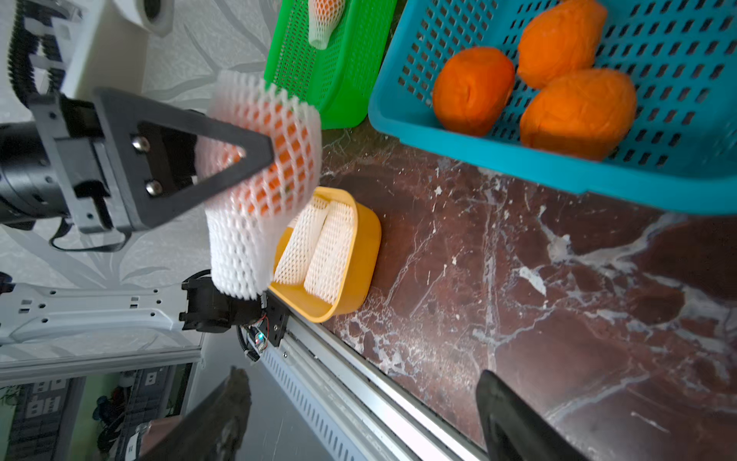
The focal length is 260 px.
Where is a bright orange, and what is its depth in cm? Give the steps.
Location: (474, 82)
Edges: (439, 73), (504, 104)
Span in pixels = sqrt((504 - 439)**2 + (104 - 73)**2) = 72 px
Physical span ~ 6.6 cm
Depth = focal length * physical span / span in pixels = 260 * 6.6 / 72 = 23.8 cm
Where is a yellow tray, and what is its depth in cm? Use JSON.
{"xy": [308, 304], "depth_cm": 36.3}
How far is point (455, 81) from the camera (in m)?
0.237
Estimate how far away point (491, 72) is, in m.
0.227
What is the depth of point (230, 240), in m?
0.171
